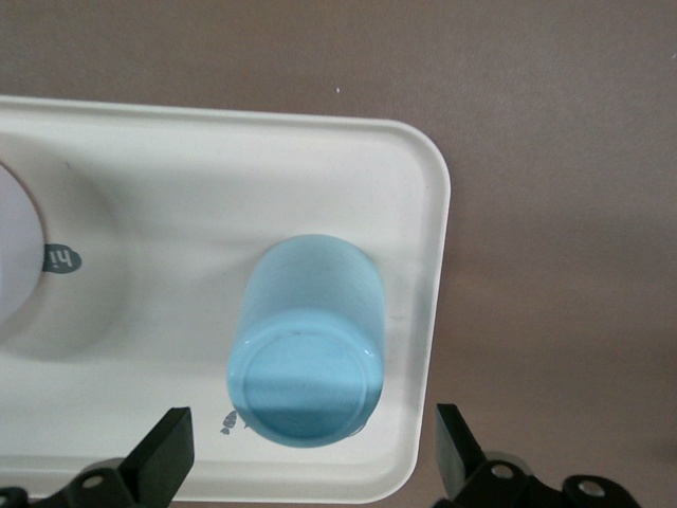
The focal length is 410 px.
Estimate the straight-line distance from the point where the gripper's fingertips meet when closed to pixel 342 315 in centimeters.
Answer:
4.7

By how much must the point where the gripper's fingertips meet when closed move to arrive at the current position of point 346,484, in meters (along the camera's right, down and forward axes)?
(0.013, 0.077, 0.088)

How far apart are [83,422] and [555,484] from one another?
293mm

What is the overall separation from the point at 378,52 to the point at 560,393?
0.217 meters

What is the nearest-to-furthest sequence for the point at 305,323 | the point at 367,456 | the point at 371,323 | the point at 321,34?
the point at 305,323 < the point at 371,323 < the point at 321,34 < the point at 367,456

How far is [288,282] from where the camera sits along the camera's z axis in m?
0.167

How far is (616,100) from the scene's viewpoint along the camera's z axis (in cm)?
20.1

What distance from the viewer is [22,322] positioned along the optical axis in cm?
21.9

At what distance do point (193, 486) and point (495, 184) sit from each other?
0.249m

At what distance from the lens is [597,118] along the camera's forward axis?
0.203m

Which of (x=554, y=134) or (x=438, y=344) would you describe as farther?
(x=438, y=344)

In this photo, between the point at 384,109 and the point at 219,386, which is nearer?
the point at 384,109

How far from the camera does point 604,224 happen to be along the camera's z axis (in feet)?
0.715

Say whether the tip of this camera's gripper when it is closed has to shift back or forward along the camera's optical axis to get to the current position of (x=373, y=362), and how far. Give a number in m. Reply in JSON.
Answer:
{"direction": "back", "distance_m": 0.020}

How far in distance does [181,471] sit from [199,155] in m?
0.139

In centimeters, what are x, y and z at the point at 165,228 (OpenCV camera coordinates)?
(-9.0, -1.6, 20.9)

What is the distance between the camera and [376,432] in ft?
0.799

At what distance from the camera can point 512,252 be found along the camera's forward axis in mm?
220

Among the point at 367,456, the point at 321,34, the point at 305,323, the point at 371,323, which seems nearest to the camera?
the point at 305,323

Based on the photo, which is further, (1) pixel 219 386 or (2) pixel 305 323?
(1) pixel 219 386

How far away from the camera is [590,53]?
19.5 cm

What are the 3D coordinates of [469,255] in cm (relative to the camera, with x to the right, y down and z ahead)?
(6.8, -0.2, 22.0)

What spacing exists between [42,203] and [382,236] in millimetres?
171

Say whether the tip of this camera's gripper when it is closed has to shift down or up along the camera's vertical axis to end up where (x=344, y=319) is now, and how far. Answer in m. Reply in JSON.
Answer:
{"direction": "up", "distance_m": 0.041}

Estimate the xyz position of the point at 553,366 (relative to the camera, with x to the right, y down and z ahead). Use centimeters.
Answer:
(12.4, 6.3, 23.9)

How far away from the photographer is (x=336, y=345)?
0.139 m

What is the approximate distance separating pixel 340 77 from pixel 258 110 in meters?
0.042
